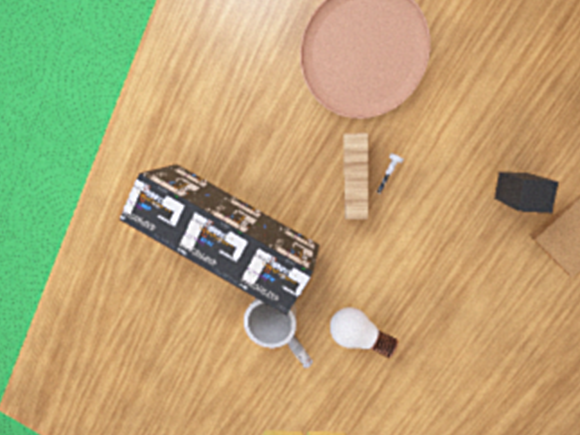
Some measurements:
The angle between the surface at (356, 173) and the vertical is 90°.
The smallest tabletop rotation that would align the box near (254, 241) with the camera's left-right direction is 29°.
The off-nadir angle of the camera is 13°.
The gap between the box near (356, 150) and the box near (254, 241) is 48 mm.
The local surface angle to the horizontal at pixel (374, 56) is 0°.
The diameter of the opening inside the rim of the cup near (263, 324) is 50 mm.
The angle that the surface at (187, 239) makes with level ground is 0°.
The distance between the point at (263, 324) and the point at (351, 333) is 103 mm.
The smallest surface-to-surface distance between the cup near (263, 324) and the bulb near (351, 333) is 42 mm.
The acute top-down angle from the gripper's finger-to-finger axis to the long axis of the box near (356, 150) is 86°.
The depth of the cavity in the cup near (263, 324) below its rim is 65 mm.
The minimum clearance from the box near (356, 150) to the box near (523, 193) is 134 mm.
